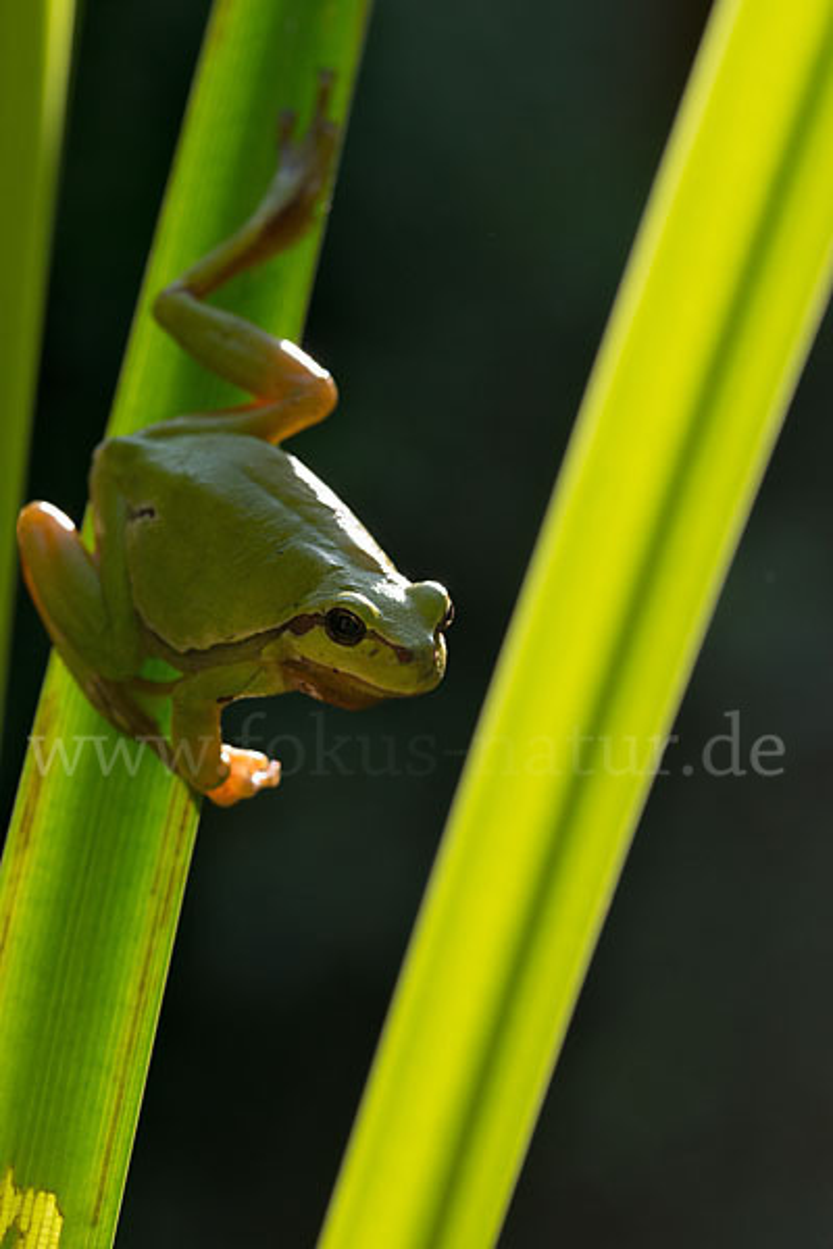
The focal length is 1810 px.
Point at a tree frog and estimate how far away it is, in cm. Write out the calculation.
Position in the image: (230, 536)
Edge pixels: (211, 798), (323, 73)
Size in pixels = sqrt((323 - 211)^2 + (798 - 73)^2) = 734 px
True size ≈ 7.0 cm
Distance from the camera = focal length * true size / size in pixels = 1810 * 7.0 / 734 = 17.3 cm
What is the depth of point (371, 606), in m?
0.164
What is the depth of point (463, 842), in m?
0.123
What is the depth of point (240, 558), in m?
0.173
